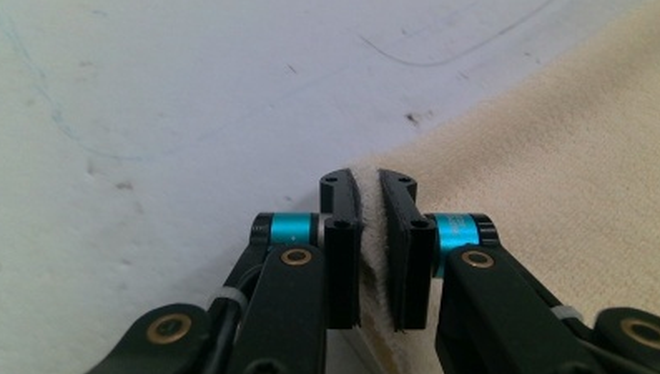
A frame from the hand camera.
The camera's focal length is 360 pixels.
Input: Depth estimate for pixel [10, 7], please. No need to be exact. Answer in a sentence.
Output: That's 16 cm.
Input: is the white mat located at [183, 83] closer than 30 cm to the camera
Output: Yes.
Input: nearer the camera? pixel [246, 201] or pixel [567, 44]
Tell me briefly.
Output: Pixel [246, 201], by the look of it.
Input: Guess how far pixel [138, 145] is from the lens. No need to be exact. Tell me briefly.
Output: Somewhere near 13 cm.
